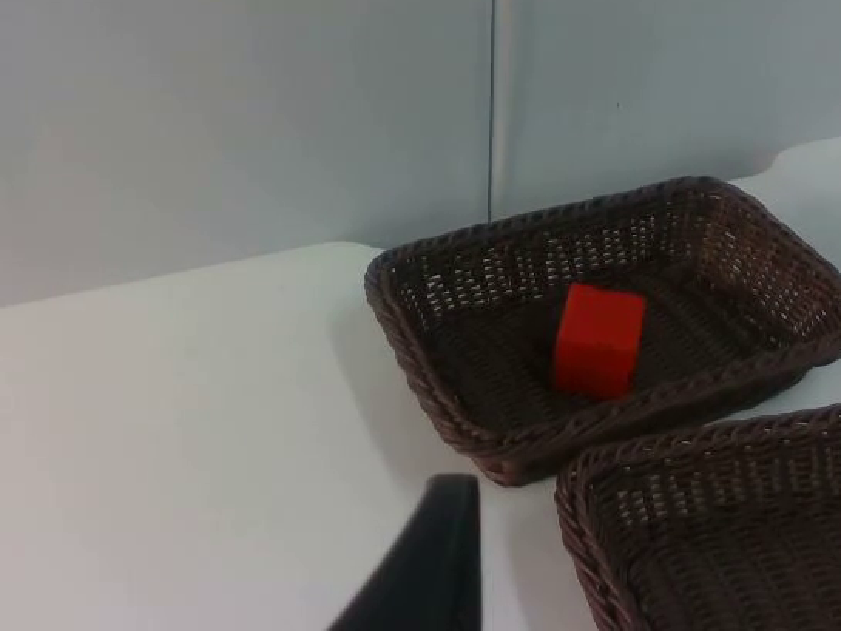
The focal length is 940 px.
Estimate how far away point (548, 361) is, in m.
0.622
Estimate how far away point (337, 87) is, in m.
0.656
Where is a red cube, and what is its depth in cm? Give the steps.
Pixel: (597, 338)
Edges: (587, 393), (607, 290)
Size in pixels = √((607 - 587)² + (393 - 290)²) = 105 px
Actual size ≈ 6.6 cm
Distance from the camera = focal length × actual size / size in pixels = 940 × 6.6 / 105 = 59.1 cm
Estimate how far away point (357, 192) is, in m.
0.717
